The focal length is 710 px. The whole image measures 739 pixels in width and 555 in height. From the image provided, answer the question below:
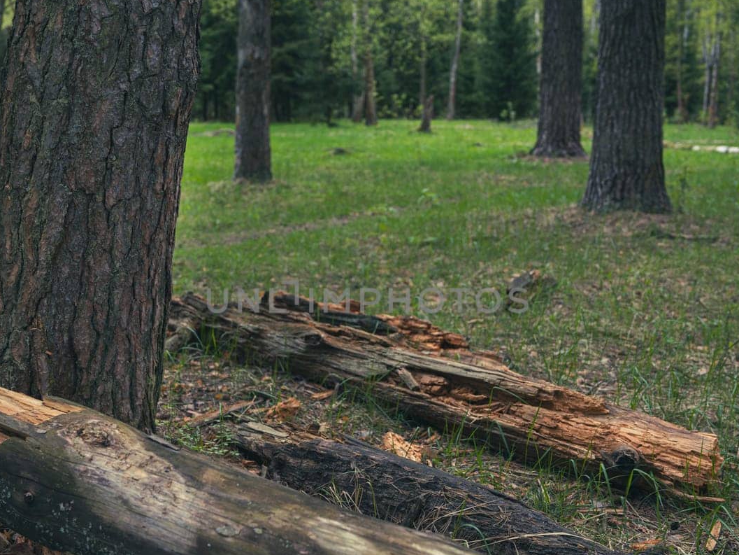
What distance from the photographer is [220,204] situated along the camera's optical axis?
35.8 feet

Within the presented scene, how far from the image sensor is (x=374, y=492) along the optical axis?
267 centimetres

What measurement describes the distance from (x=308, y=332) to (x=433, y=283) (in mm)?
2483

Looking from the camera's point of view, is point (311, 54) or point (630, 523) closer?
point (630, 523)

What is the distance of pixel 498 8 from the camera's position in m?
33.8

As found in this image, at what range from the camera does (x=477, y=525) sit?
2506 millimetres

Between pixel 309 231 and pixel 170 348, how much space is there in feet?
14.7

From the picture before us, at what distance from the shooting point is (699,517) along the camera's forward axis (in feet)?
9.17

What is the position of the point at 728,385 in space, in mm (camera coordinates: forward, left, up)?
(4080, -2065, -626)

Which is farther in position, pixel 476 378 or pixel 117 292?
pixel 476 378

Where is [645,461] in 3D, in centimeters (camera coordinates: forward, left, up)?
(301, -118, -79)

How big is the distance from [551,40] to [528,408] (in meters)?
12.6

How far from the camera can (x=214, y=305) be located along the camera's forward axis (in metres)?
4.68

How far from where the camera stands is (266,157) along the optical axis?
12.5 m

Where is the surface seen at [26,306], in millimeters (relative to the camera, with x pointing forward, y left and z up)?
(2609, 1269, -109)

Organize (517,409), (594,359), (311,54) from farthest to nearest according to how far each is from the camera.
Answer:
(311,54), (594,359), (517,409)

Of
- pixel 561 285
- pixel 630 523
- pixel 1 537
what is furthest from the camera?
pixel 561 285

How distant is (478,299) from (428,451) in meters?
2.69

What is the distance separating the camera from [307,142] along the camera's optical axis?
21.2 m

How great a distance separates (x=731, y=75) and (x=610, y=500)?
39.8 m

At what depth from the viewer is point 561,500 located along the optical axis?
111 inches

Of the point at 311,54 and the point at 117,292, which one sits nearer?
the point at 117,292

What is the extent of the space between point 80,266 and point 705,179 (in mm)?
11872
